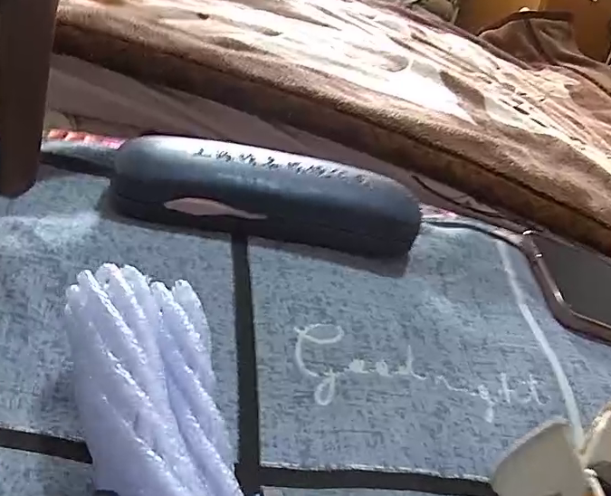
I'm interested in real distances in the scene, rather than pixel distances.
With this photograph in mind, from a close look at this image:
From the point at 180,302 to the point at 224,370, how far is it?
38 mm

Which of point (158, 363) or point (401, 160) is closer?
point (158, 363)

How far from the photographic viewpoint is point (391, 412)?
0.617ft

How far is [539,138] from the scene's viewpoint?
0.917 metres

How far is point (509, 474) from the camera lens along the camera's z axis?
5.92 inches

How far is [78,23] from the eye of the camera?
1.638ft

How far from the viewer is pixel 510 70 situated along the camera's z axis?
156.7 centimetres

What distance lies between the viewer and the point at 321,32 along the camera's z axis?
3.307 feet

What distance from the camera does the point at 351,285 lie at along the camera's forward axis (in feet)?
0.793

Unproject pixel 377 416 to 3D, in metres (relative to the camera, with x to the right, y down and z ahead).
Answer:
(0.026, 0.057, 0.185)

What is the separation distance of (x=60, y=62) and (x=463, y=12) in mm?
2468

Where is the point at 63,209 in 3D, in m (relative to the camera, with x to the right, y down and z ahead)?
(-0.102, -0.019, 0.225)

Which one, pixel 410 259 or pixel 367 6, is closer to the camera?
pixel 410 259

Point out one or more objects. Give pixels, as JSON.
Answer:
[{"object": "bed", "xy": [374, 39]}, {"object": "white foam net sleeve", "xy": [166, 463]}, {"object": "dark glasses case", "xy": [266, 191]}]

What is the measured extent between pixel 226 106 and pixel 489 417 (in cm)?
42.4

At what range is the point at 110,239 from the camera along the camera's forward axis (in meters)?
0.216

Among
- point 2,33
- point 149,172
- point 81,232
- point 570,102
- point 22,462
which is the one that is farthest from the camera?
point 570,102

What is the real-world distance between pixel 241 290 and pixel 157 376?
8.6cm
